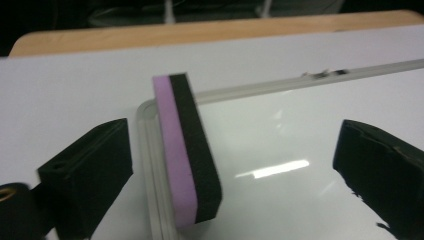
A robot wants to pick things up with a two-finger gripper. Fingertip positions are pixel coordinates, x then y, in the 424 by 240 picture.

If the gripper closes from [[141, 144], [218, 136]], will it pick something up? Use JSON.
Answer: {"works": true}

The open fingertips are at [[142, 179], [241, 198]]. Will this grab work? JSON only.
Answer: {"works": true}

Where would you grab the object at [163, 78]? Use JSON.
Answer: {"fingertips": [[149, 155], [214, 143]]}

